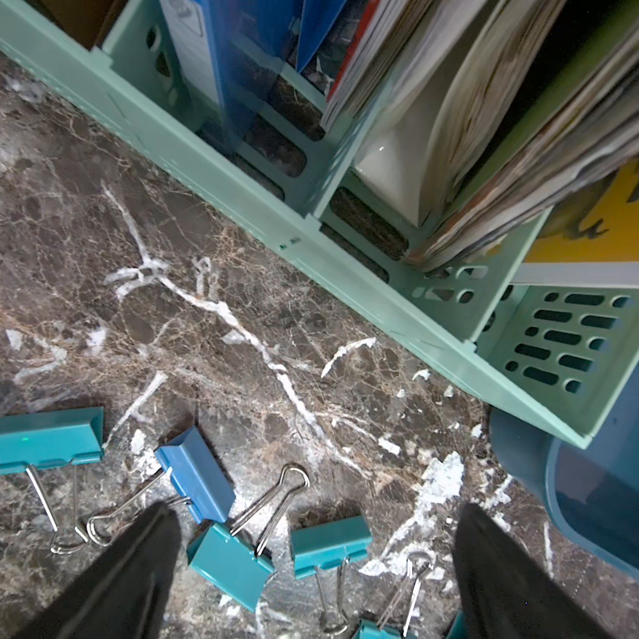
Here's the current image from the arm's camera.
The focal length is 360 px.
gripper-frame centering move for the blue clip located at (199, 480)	left by 0.064 metres and down by 0.078 metres
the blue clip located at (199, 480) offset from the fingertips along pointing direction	0.078 metres
